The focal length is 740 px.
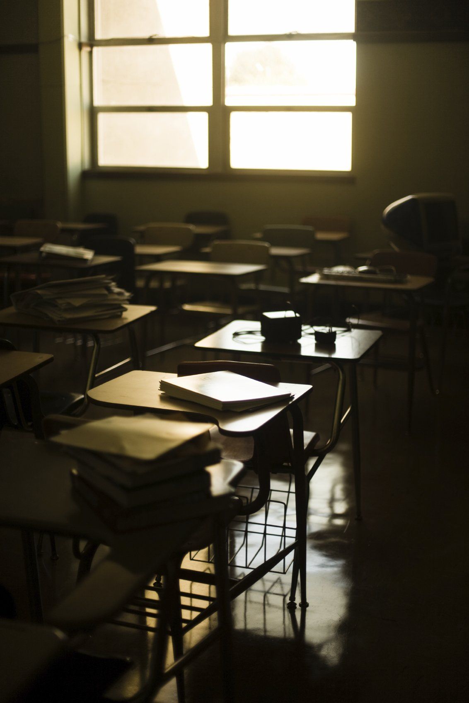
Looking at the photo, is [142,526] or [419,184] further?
[419,184]

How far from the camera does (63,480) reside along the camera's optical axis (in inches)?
49.9

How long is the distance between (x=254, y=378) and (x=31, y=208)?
6.14m

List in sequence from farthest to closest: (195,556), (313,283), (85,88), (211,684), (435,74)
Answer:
(85,88)
(435,74)
(313,283)
(195,556)
(211,684)

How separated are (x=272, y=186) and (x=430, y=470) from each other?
14.7ft

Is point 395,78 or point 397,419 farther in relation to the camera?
point 395,78

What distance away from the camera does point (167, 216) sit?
7516mm

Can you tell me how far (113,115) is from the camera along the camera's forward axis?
7.67m

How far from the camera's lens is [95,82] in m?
7.64

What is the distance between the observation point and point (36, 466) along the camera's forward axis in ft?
4.37

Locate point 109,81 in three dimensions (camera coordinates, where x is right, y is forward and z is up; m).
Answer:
(-1.29, 7.64, 2.81)

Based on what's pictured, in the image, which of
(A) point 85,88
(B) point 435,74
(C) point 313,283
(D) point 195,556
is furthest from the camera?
(A) point 85,88

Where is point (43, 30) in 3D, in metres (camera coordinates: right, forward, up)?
(-1.87, 7.20, 3.14)

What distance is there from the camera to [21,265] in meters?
4.74

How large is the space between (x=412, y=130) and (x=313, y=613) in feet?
17.9

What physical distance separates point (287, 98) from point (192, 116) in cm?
99

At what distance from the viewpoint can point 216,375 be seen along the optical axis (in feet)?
6.30

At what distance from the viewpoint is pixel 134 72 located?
7.52 metres

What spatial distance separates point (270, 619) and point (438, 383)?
2.67 meters

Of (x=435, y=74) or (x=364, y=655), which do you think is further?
(x=435, y=74)

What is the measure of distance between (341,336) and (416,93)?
4552mm

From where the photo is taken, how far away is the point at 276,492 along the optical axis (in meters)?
2.88

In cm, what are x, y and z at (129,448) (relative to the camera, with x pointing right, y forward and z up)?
(-16, 109, -14)
